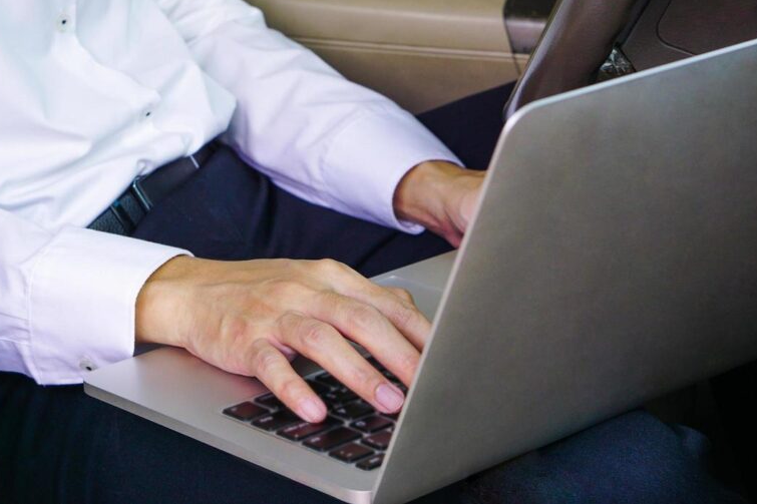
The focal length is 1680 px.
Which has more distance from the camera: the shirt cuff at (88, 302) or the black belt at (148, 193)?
black belt
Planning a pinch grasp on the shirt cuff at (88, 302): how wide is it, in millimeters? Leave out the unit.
77
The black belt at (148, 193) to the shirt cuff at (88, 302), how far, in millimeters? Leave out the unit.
219
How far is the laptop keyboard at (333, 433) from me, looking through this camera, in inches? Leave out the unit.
39.1
